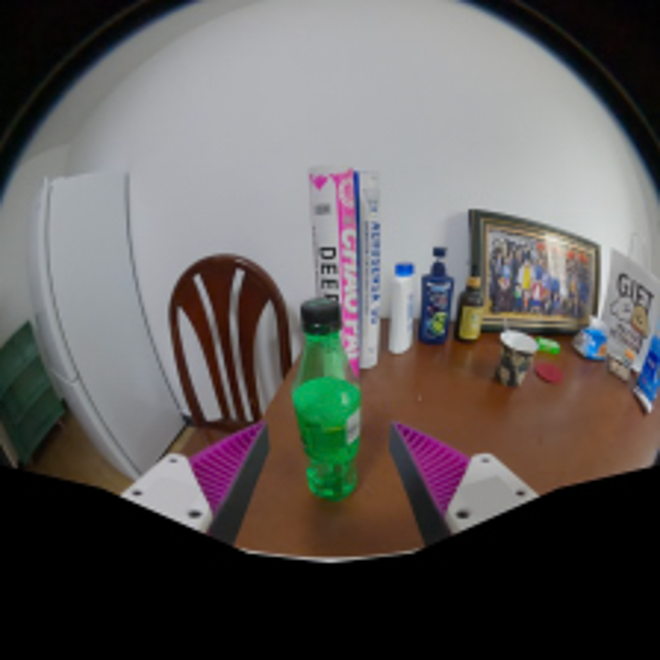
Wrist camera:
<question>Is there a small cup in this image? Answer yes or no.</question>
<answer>yes</answer>
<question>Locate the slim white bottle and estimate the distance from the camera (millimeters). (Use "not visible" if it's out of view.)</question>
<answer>x=402, y=307, 557 mm</answer>
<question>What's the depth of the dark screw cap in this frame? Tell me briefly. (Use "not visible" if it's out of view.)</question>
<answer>The depth is 190 mm.</answer>
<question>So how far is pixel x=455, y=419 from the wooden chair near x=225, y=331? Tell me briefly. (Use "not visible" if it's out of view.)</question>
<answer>~666 mm</answer>
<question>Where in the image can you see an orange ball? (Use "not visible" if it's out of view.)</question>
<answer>not visible</answer>
